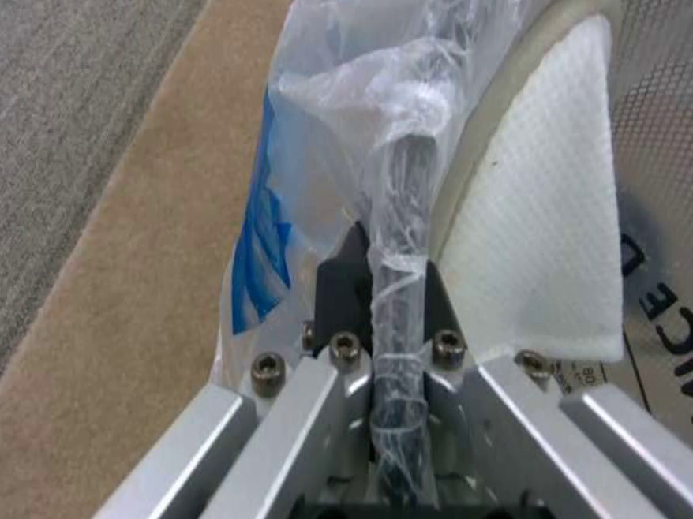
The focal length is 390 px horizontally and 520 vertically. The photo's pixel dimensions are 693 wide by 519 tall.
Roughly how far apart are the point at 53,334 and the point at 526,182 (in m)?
0.436

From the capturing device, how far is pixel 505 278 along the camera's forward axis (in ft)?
0.534

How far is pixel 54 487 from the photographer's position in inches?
13.17

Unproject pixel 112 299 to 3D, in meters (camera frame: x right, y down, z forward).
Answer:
(-0.245, 0.031, 0.396)

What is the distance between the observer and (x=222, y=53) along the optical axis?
526 millimetres

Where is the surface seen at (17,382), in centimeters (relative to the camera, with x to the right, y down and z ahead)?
(-31.4, 8.8, 35.8)

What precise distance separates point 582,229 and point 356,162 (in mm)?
98

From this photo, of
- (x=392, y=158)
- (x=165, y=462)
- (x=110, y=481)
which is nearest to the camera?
(x=165, y=462)

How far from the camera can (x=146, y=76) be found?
1.652 ft

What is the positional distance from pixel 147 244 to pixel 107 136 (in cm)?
13.4

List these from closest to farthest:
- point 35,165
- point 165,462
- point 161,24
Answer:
1. point 165,462
2. point 35,165
3. point 161,24

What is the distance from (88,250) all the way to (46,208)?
0.237ft

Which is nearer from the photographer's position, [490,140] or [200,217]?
[490,140]

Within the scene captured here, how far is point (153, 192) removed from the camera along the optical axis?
1.452 feet

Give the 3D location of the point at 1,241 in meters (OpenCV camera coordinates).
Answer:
(-0.375, -0.015, 0.405)

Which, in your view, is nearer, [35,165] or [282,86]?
[282,86]

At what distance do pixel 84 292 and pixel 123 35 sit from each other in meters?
0.292

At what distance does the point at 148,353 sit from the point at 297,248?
0.305 meters

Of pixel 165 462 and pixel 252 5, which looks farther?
pixel 252 5

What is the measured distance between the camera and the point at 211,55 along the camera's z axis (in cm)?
52.2

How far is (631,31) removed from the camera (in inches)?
6.79

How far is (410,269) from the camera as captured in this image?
9.7cm

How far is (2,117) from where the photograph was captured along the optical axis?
0.454 m
